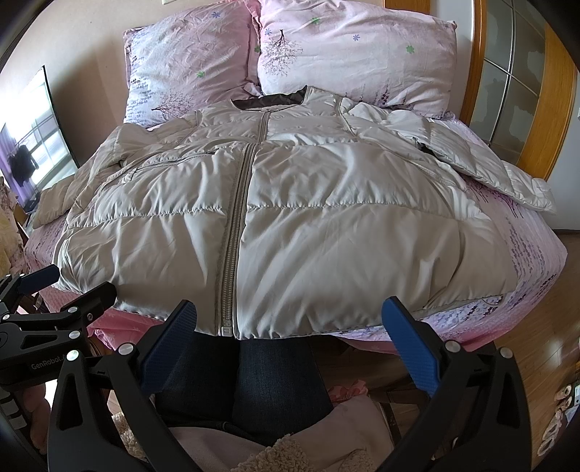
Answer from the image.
Between point (x=300, y=406) and point (x=233, y=103), the one that comes first in depth is point (x=300, y=406).
Measured from the camera, point (x=422, y=113) is 0.447 m away.
Comparing point (x=290, y=387) and point (x=308, y=95), the more distant object is point (x=308, y=95).
The depth gap between point (x=419, y=356) and the farther point (x=184, y=323) is 0.029 m.
